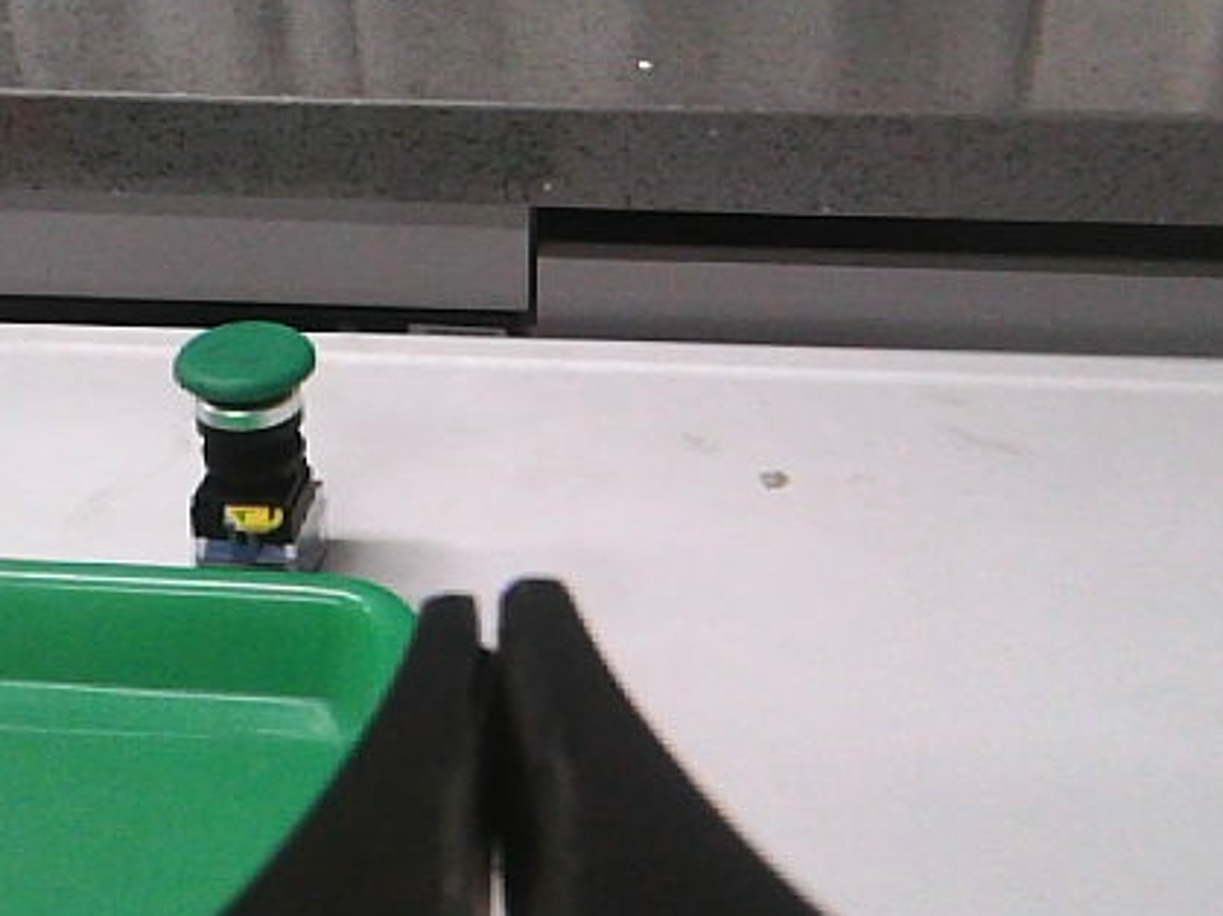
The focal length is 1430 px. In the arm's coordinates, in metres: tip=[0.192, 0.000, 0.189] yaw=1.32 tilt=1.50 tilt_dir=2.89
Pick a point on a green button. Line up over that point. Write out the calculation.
Green button: pixel (240, 366)
Going straight down, the gripper lands: below the picture
Offset right in the picture ≈ -0.069 m
Offset up in the picture ≈ 0.251 m
Picture right, in the arm's axes = (cos(yaw), sin(yaw)) = (cos(1.32), sin(1.32)) = (0.248, 0.969)
Picture up, in the arm's axes = (-sin(yaw), cos(yaw)) = (-0.969, 0.248)
Move = offset right × picture right + offset up × picture up = -0.069 × (0.248, 0.969) + 0.251 × (-0.969, 0.248) = (-0.260, -0.005) m
Goal = tip + move = (0.192, 0.000) + (-0.260, -0.005) = (-0.068, -0.005) m
Length of the move = √((-0.260)² + (-0.005)²) = 0.260 m
Lined up already (within 0.02 m)? 0.260 ≥ 0.02, so no
